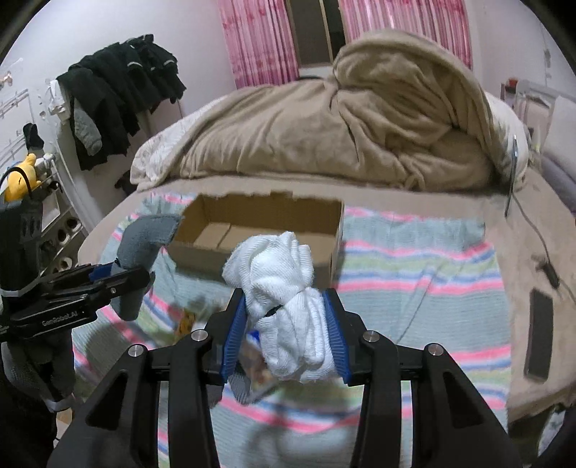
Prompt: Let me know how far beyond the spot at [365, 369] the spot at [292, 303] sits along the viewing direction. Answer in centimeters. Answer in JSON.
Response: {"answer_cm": 4.0}

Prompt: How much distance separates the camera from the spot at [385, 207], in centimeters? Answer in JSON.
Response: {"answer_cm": 42.5}

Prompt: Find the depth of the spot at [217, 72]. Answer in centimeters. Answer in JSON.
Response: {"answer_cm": 218.8}

